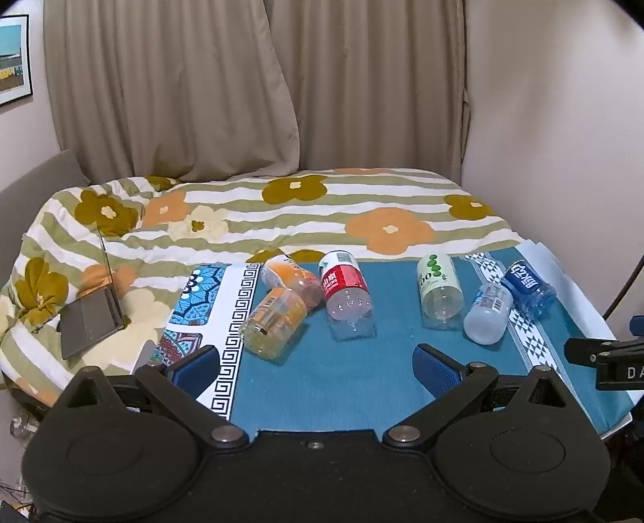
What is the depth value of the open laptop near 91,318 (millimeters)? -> Somewhere near 674 millimeters.
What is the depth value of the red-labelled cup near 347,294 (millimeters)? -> Somewhere near 384 millimeters.
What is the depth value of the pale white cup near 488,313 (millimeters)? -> Somewhere near 341 millimeters.
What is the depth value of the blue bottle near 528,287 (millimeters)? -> Somewhere near 378 millimeters.
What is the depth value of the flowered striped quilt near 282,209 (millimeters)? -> Somewhere near 1085 millimeters.
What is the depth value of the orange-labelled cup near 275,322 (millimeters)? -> Somewhere near 355 millimeters.
